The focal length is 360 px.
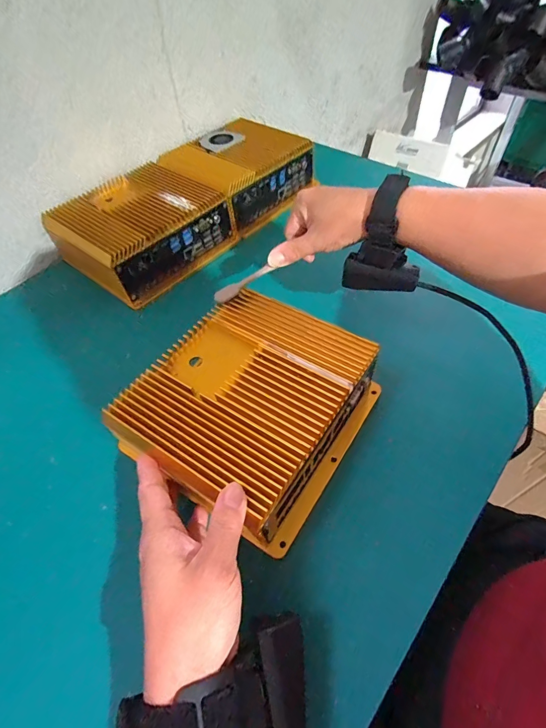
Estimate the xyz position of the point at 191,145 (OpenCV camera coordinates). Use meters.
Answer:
(-0.123, -0.331, 0.579)

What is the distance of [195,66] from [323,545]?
0.666 m

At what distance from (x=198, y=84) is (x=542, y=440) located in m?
0.782

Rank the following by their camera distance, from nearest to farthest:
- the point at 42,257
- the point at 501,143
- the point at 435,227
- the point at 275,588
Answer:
the point at 275,588, the point at 435,227, the point at 42,257, the point at 501,143

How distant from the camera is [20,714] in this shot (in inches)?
13.96

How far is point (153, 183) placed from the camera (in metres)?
0.508

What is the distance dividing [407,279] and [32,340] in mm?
517

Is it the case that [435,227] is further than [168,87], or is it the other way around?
[168,87]

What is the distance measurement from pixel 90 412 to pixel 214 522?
1.393 ft

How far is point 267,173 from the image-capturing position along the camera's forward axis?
526 millimetres

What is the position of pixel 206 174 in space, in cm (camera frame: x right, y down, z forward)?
(-8.9, -25.7, 51.5)

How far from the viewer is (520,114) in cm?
161.5

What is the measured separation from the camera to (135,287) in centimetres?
46.1

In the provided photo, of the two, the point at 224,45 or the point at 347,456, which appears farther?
the point at 224,45

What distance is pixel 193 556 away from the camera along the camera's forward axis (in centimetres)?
20.7

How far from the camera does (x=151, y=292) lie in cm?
47.0

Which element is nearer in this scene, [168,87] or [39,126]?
[39,126]

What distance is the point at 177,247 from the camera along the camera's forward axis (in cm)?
48.3

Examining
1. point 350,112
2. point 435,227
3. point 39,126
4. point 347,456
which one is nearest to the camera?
point 435,227

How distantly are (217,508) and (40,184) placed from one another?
487mm

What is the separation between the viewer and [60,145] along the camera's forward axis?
19.13 inches

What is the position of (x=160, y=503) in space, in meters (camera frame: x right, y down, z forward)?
(-0.071, 0.089, 0.228)

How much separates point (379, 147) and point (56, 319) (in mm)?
841
